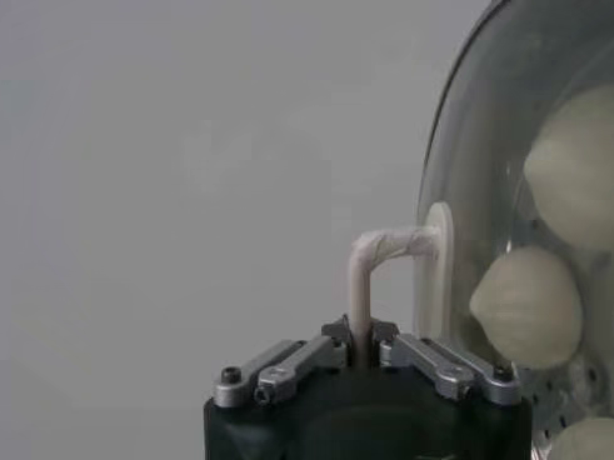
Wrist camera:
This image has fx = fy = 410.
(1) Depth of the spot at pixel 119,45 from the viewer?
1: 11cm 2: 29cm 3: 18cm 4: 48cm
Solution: 4
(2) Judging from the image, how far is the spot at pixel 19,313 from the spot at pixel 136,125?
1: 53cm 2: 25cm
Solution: 2
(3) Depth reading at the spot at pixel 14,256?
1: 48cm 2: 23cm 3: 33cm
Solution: 1
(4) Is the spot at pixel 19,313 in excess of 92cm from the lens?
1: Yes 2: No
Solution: 2
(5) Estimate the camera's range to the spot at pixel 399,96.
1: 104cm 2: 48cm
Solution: 2
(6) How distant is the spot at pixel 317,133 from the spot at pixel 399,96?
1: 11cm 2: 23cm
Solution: 1
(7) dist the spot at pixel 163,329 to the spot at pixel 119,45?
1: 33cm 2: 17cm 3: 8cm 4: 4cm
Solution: 1
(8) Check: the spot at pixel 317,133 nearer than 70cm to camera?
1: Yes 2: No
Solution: 1
